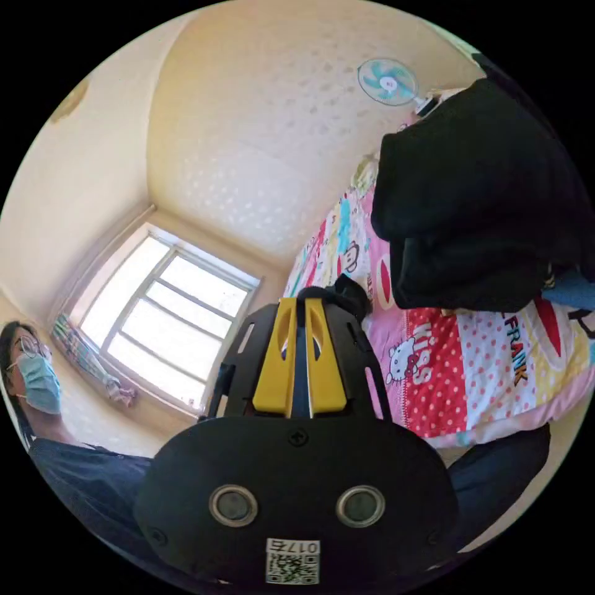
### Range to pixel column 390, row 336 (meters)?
around 0.376 meters

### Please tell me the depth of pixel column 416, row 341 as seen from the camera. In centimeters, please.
around 29.9 centimeters

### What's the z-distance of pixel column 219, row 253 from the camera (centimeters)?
around 221.8 centimeters

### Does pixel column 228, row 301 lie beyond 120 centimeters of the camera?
yes

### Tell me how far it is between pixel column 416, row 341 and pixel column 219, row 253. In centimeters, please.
around 246.3 centimeters

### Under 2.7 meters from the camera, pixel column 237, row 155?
yes

